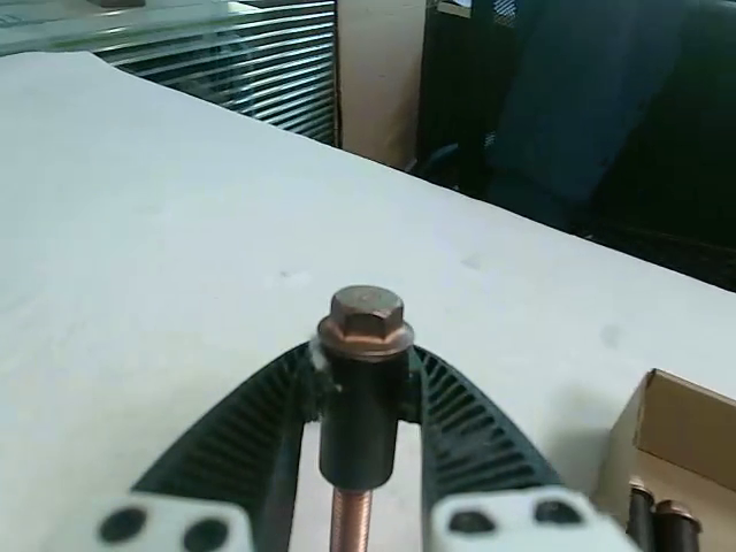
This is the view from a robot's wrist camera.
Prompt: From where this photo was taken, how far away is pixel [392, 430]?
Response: Pixel [392, 430] sits about 4.7 inches away.

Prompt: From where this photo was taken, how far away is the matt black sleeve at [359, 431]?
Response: The matt black sleeve at [359, 431] sits about 4.5 inches away.

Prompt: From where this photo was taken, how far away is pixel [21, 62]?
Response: Pixel [21, 62] sits about 28.8 inches away.

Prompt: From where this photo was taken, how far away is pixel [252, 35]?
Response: Pixel [252, 35] sits about 36.6 inches away.

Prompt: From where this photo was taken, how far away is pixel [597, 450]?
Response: Pixel [597, 450] sits about 11.2 inches away.

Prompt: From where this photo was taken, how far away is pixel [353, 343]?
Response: Pixel [353, 343] sits about 4.2 inches away.

